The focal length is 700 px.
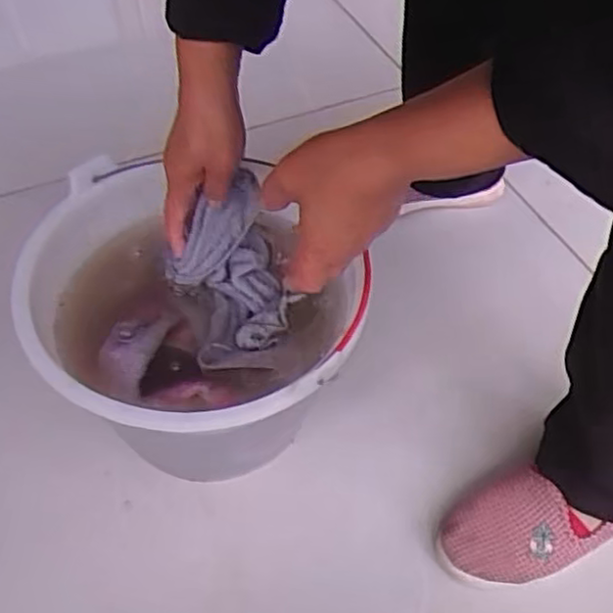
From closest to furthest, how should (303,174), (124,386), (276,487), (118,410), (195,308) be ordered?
(303,174) → (118,410) → (124,386) → (195,308) → (276,487)

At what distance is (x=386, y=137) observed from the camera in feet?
1.314

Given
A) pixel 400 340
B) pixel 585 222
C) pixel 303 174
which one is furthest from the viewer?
pixel 585 222

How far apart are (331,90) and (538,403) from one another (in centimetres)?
58.7

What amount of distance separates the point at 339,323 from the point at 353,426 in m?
0.169

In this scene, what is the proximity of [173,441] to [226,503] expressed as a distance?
0.102 m

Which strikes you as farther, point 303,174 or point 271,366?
point 271,366

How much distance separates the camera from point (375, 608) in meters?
0.630

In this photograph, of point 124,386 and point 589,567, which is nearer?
point 124,386

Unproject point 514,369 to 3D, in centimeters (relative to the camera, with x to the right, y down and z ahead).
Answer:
(23.7, 7.2, 79.7)

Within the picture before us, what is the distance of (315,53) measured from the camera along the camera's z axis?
3.569 feet

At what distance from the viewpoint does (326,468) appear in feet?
2.329

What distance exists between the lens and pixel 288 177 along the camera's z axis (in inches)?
17.10

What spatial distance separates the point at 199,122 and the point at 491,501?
41.7cm

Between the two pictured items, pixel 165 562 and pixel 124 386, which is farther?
pixel 165 562

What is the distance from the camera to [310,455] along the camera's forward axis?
719mm

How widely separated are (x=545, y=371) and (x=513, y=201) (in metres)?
0.244

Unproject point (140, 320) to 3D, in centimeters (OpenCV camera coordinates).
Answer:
(-14.6, 1.3, 62.0)

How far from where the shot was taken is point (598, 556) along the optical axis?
64.8cm

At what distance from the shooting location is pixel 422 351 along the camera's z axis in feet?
2.607

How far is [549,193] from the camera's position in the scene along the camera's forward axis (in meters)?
0.922

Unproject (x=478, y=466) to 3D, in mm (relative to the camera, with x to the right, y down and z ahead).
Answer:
(174, 162, 709)

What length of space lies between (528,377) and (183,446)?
1.303 ft
